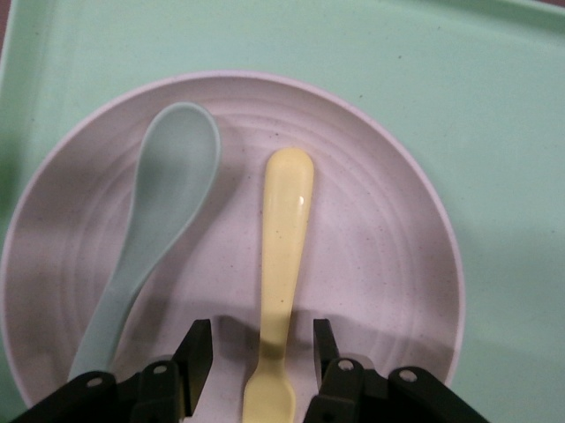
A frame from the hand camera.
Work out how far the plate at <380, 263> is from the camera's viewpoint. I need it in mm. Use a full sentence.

The plate at <380, 263> appears at a camera distance of 165 mm.

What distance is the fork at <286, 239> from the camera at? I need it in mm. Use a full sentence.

As far as I can tell, the fork at <286, 239> is 154 mm from the camera.

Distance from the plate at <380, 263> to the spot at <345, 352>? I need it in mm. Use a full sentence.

Taking depth into account, the spot at <345, 352> and the plate at <380, 263> are 46 mm apart.

